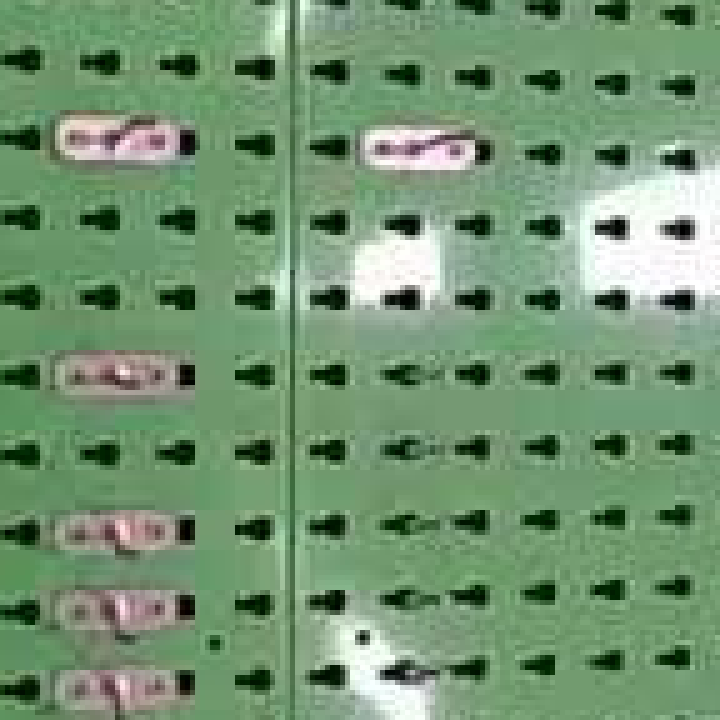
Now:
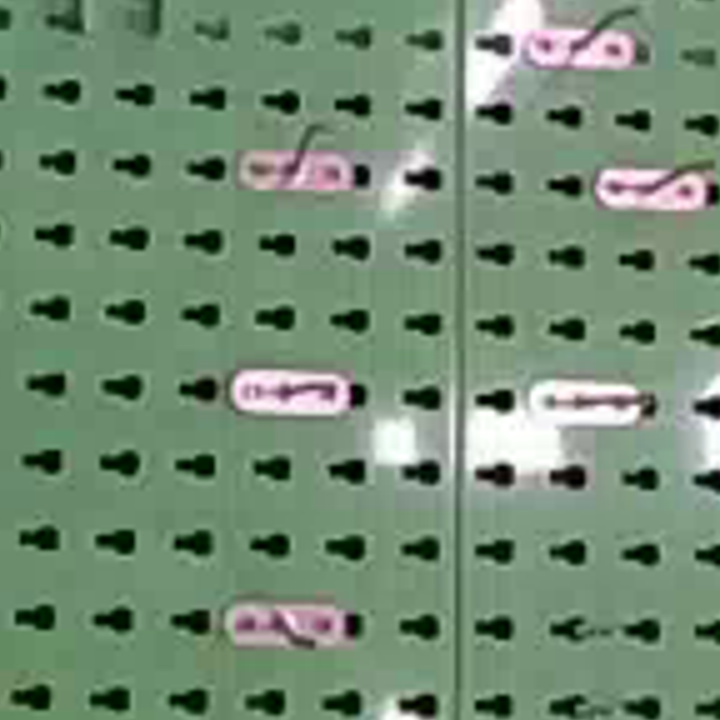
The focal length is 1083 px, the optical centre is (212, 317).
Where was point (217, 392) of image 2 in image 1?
[40, 140]
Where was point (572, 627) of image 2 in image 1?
[405, 373]
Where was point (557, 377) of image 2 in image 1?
[391, 123]
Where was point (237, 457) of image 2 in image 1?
[63, 208]
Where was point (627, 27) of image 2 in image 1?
out of view
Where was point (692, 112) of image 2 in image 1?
out of view
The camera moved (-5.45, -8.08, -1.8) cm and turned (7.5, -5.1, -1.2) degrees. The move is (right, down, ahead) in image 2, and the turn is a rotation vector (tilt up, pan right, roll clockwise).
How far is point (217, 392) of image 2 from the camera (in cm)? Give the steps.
Same point in image 1: (40, 140)
Lens distortion: small
Without the rotation = (40, 140) rotated by (-7.5, 5.1, 1.2) degrees = (142, 282)
Disparity in y = 282 - 392 = -110 px
Pixels from centre = 282 - 317 = -35 px
Depth = (focal length * move down - pixels from centre * move ahead) / disparity = (1083 * (-8.08) - (-35) * (-1.8)) / (-110) = (-8750.64 - 63) / (-110) = -8813.64 / (-110) = 80.1 cm
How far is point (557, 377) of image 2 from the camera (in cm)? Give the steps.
Same point in image 1: (391, 123)
Lens distortion: small
Without the rotation = (391, 123) rotated by (-7.5, 5.1, 1.2) degrees = (491, 269)
Disparity in y = 269 - 377 = -108 px
Pixels from centre = 269 - 317 = -48 px
Depth = (focal length * move down - pixels from centre * move ahead) / disparity = (1083 * (-8.08) - (-48) * (-1.8)) / (-108) = (-8750.64 - 86.4) / (-108) = -8837.04 / (-108) = 81.8 cm
